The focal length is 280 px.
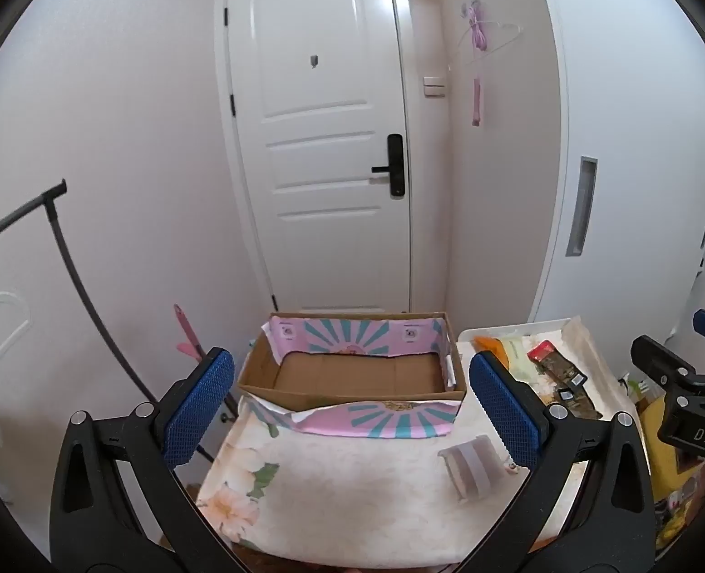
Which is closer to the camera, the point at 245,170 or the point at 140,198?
the point at 140,198

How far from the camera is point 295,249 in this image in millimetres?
1367

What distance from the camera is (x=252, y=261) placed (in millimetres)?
1406

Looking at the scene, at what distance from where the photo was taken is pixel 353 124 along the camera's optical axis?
3.376 ft

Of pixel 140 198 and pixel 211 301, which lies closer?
pixel 140 198

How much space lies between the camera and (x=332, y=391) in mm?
440

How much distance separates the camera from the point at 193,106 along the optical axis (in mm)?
798

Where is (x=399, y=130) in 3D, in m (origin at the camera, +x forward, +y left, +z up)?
(1.027, -0.198, 0.649)

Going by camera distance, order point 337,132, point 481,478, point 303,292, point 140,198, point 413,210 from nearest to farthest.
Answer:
point 481,478 < point 140,198 < point 337,132 < point 413,210 < point 303,292

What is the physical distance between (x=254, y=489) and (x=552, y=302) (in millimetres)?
679

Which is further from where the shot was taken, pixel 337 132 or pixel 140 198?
pixel 337 132

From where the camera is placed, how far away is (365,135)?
1052mm

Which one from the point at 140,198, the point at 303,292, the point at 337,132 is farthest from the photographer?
the point at 303,292

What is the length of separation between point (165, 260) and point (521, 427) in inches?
39.15

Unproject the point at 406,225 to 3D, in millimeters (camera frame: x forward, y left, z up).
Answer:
(1259, -248, 281)

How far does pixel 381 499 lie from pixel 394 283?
120.0cm

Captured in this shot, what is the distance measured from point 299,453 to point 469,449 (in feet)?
0.81

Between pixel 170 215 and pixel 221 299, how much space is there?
0.47m

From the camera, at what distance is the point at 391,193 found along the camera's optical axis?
3.875ft

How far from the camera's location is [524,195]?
1.778 feet

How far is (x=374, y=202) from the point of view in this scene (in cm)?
120.9

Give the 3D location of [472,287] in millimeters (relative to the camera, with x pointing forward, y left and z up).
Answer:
(990, -453, -7)

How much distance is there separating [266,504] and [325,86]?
130.2 centimetres
